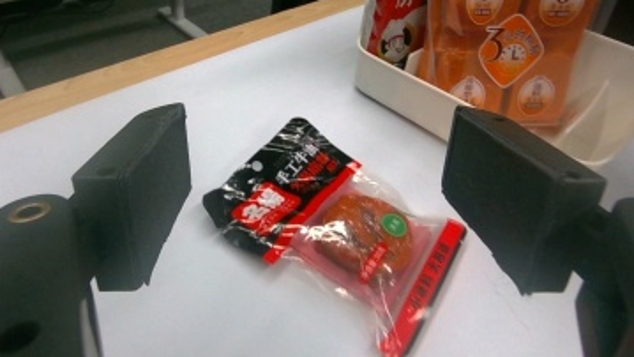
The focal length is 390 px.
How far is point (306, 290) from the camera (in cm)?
23.3
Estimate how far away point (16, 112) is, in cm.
33.8
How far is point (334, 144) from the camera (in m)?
0.336
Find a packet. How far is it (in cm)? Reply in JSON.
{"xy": [299, 207], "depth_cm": 26.4}
